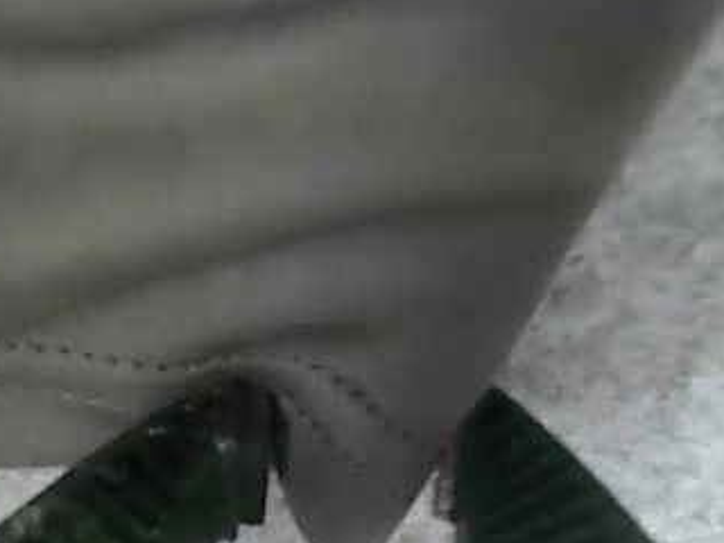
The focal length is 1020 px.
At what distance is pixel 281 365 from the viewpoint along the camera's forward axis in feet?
0.419

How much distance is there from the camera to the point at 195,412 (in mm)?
122

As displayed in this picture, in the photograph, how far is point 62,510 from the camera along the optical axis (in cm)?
10.2

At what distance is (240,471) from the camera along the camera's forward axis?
12.1cm

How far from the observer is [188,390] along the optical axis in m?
0.129

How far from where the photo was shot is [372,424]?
0.128 m

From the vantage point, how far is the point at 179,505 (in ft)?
0.346
